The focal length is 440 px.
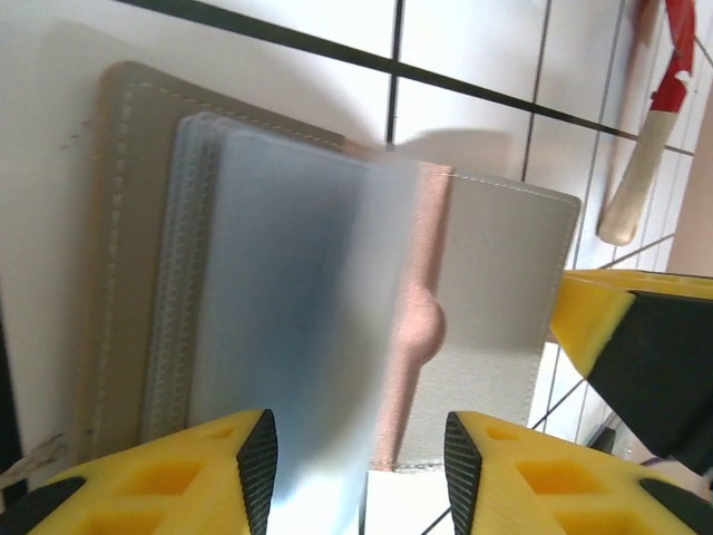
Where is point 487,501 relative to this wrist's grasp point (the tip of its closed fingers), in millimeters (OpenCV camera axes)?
(19, 1, -27)

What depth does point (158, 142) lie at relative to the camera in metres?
0.084

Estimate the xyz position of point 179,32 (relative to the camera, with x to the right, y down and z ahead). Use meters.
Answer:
(-0.033, -0.045, 0.084)

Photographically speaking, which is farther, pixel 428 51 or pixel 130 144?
pixel 428 51

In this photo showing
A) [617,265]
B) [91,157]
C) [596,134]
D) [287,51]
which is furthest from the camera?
[617,265]

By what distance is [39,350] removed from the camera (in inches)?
3.08

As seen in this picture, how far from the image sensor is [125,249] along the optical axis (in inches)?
3.24

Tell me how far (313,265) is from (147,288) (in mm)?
41

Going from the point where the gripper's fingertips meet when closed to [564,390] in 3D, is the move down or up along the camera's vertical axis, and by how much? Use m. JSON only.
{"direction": "down", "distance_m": 0.059}

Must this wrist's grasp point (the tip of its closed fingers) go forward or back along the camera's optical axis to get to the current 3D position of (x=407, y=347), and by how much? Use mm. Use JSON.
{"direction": "forward", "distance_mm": 44}

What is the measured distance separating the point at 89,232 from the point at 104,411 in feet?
0.120

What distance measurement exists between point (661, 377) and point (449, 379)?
0.069 m

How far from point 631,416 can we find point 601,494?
11.1 centimetres

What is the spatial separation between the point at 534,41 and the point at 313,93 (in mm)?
127

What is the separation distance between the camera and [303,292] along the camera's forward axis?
0.114 m

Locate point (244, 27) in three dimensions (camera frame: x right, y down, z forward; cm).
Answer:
(-2.3, -5.1, 9.3)

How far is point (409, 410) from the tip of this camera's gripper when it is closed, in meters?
0.054

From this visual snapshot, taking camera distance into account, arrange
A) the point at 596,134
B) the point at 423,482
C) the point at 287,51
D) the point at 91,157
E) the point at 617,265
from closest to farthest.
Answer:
the point at 91,157 < the point at 287,51 < the point at 423,482 < the point at 596,134 < the point at 617,265

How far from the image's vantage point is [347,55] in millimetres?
114

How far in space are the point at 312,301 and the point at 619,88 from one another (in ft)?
0.904

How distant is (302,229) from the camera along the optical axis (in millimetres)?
108

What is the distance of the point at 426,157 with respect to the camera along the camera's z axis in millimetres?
148

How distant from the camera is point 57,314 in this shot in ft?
0.259

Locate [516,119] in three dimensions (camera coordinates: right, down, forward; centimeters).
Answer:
(7.0, -6.5, 18.8)

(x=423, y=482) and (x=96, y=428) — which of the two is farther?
(x=423, y=482)

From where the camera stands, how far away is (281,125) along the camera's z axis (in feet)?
0.341
